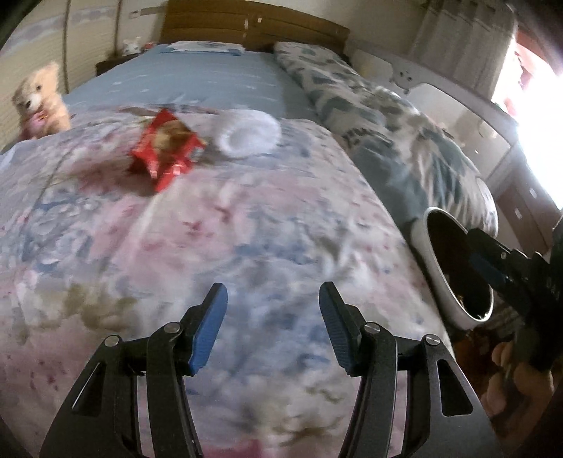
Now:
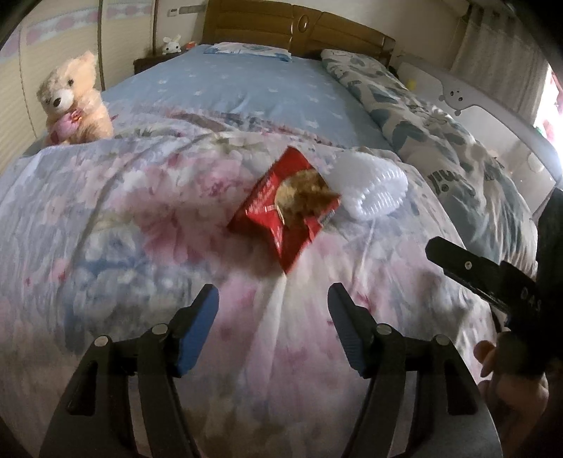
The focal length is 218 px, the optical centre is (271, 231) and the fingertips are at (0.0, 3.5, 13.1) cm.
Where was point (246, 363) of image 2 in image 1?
[120, 247]
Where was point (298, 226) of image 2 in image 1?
[171, 160]
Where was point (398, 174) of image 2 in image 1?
[264, 119]
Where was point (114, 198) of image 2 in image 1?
[65, 166]
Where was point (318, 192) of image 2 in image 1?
[184, 135]
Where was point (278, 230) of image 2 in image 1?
[152, 162]
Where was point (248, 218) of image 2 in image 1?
[133, 155]
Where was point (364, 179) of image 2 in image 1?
[226, 124]
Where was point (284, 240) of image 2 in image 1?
[158, 170]
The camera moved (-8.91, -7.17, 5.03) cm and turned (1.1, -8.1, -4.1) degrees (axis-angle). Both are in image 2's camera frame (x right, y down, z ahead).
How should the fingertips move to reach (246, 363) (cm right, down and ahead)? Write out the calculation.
Same point in image 1: (120, 247)
Lens distortion: too large to triangulate
Depth ≈ 11.6 cm
Right of the camera ≈ -1.6 cm
Down from the camera ≈ 8.1 cm
From the fingertips = (right, down, depth) − fingertips = (-1.6, 8.1, 11.6) − (0.0, 3.5, 13.1) = (-1.6, 4.6, -1.5) cm
Between the fingers? no
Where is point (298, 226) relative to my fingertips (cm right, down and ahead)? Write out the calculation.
Same point in image 1: (171, 160)
Lens distortion: too large to triangulate
Depth ≈ 15.9 cm
Right of the camera = (x − centre x) × depth / focal length = (298 − 271) × 15.9 / 218 = 2.0 cm
Down from the camera = (y − centre y) × depth / focal length = (226 − 231) × 15.9 / 218 = -0.4 cm
From the fingertips = (right, down, depth) − fingertips = (2.0, -0.4, 15.9) − (0.0, 3.5, 13.1) = (2.0, -3.9, 2.8) cm
Between the fingers? no
